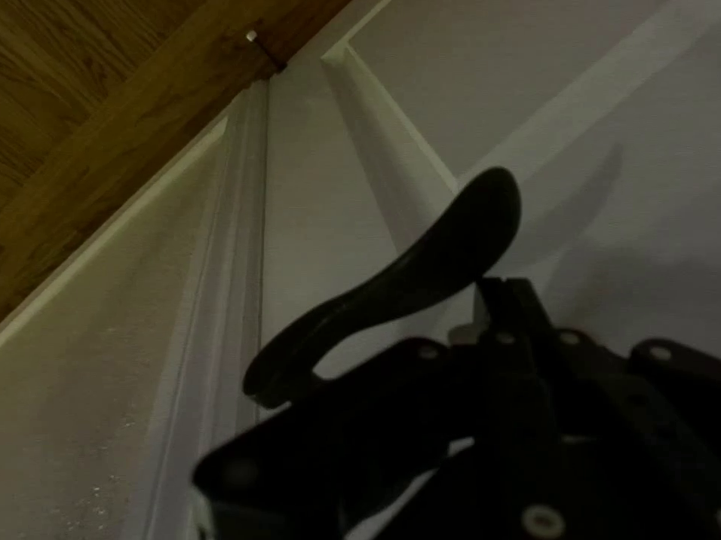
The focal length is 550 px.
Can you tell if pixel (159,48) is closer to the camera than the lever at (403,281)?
no
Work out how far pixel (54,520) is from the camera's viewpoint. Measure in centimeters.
37.3 cm
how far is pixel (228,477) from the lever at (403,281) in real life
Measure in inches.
3.3 in
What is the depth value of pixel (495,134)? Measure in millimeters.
312 mm
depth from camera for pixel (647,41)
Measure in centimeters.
26.8 cm
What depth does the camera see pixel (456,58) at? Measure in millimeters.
434 mm
